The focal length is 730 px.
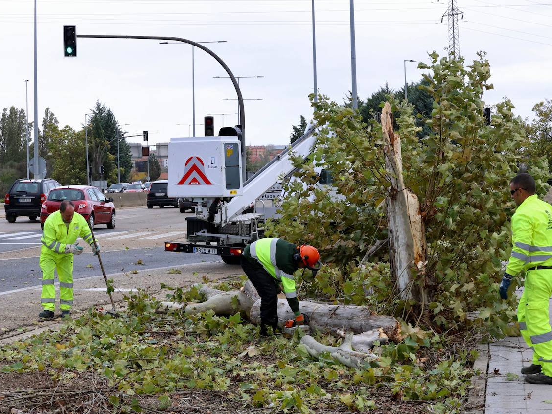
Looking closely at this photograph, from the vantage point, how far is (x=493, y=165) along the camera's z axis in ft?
27.5

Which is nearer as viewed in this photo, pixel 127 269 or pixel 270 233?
pixel 270 233

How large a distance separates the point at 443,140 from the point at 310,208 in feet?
8.52

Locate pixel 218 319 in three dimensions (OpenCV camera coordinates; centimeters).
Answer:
(-65, 130, 843)

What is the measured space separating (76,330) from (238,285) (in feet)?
8.84

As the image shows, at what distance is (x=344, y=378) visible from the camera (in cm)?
646

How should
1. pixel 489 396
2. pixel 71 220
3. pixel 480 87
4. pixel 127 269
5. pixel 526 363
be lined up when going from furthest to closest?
pixel 127 269 > pixel 71 220 > pixel 480 87 > pixel 526 363 > pixel 489 396

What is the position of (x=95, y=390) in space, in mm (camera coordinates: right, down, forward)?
(-1384, 1410, 5635)

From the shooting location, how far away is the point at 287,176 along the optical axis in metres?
15.6

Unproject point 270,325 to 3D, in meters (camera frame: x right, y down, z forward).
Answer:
(-0.06, 1.32, 8.19)

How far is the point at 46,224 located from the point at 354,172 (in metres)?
4.24

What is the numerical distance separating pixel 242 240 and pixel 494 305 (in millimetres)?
7256

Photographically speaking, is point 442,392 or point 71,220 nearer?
point 442,392

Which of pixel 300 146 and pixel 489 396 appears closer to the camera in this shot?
pixel 489 396

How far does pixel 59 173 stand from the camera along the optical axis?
73285mm

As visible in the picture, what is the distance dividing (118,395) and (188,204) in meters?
31.1

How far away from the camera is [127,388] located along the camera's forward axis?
5.89 meters

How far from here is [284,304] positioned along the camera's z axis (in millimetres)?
8370

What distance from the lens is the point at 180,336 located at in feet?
27.2

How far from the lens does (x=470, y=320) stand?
314 inches

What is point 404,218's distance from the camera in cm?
825

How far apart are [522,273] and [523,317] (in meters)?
1.17

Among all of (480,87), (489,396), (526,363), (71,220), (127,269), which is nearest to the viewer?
(489,396)
